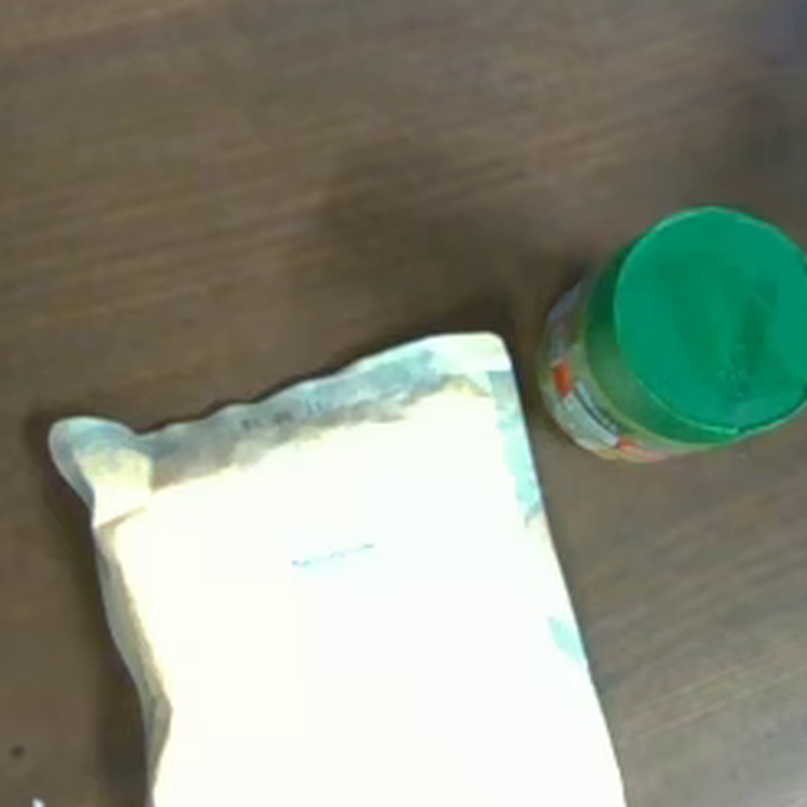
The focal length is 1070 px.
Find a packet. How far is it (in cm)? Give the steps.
Location: (332, 579)
Endpoints: (140, 692), (565, 596)
Apparent size = sqrt((565 - 140)**2 + (692 - 596)**2) = 436 px
Physical size ~ 13.4 cm
Depth = focal length * physical size / apparent size = 1070 * 13.4 / 436 = 32.9 cm
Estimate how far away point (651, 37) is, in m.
0.419
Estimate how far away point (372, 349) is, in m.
0.368
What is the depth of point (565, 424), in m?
0.354
